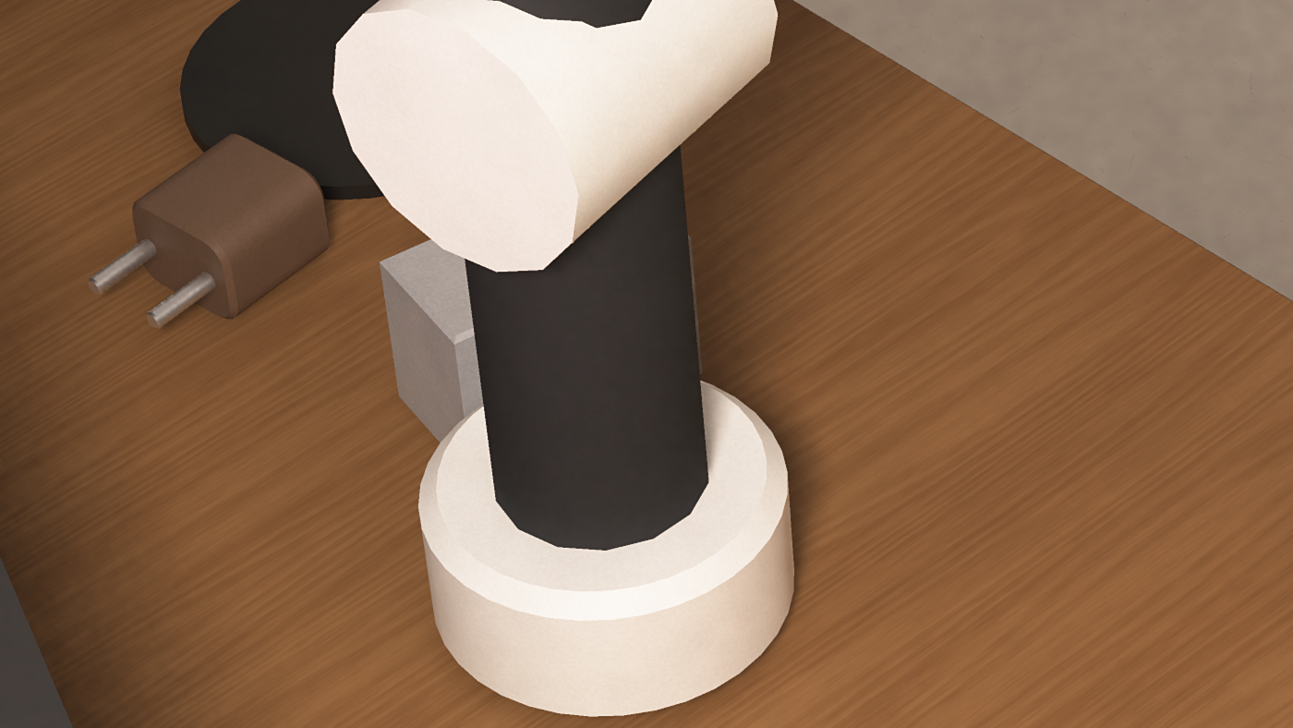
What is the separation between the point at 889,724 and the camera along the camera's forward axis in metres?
0.899

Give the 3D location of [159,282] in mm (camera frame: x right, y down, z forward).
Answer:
(-110, -18, 1016)

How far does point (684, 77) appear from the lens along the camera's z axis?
823 mm

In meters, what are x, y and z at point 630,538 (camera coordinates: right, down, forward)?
(-0.003, 0.034, 0.891)

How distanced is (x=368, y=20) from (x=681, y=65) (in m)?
0.058

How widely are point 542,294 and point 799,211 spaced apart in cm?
18.2

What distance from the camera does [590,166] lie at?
807mm

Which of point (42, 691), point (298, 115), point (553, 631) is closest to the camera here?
point (42, 691)

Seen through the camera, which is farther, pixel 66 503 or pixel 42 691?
pixel 66 503

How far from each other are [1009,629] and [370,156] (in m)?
0.174

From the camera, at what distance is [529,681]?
899mm

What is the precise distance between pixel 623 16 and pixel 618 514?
119 mm

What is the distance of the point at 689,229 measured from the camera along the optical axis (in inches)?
40.10

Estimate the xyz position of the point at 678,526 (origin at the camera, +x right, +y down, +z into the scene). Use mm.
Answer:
(6, 32, 895)

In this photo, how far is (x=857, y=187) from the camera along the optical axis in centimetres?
102.6

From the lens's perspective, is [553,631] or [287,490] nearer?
[553,631]

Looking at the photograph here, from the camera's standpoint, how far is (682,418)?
0.881m

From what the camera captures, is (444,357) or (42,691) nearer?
(42,691)

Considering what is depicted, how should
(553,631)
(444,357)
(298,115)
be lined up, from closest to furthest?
(553,631) < (444,357) < (298,115)

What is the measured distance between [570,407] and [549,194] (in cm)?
6.9

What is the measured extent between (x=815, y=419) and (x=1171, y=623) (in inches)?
3.83

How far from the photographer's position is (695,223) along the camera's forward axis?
1020mm

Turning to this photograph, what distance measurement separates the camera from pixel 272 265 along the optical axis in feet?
3.291
